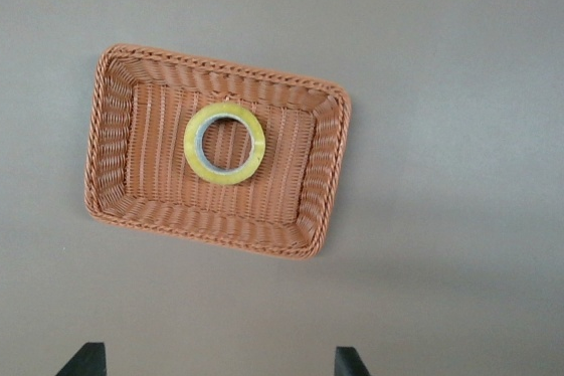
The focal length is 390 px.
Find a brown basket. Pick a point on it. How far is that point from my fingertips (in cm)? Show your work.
Where the fingertips would meet: at (221, 367), depth: about 16.4 cm
Brown basket: at (143, 186), depth: about 60.5 cm
Ahead = object depth - fingertip depth = 60.5 - 16.4 = 44.1 cm
Right of the fingertips: about -14.8 cm
Down from the fingertips: about -11.5 cm
Straight-line distance = sqrt(ahead^2 + right^2 + down^2) = sqrt(44.1^2 + (-14.8)^2 + (-11.5)^2) = 47.9 cm
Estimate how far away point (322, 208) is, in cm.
54.3
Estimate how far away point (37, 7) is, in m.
0.563
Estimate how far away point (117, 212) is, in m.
0.568
